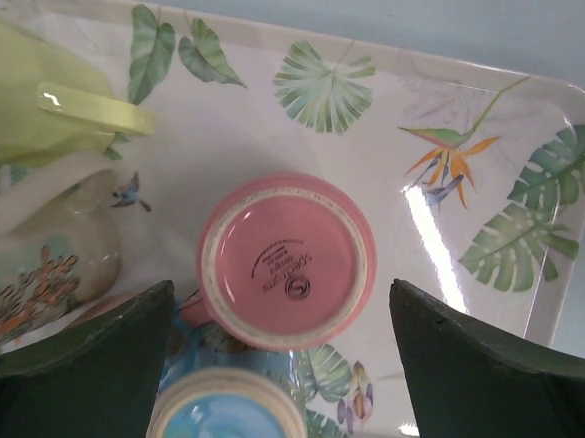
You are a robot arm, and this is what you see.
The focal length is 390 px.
Suppose a bug flipped the camera feed horizontally. Would the yellow-green mug at pixel (x=39, y=105) then show up to the left or right of the blue mug at pixel (x=228, y=420)?
Answer: right
If I poke the tray at pixel (x=475, y=200) on its right side, will it slide toward the centre of the photo?
Answer: yes
Sweeping across the picture rightward, which of the yellow-green mug at pixel (x=39, y=105) or the blue mug at pixel (x=228, y=420) gets touched last?
Answer: the blue mug
Suppose the image is mirrored across its vertical midline. Is the tray at pixel (x=475, y=200) then left or right of centre?
Answer: left
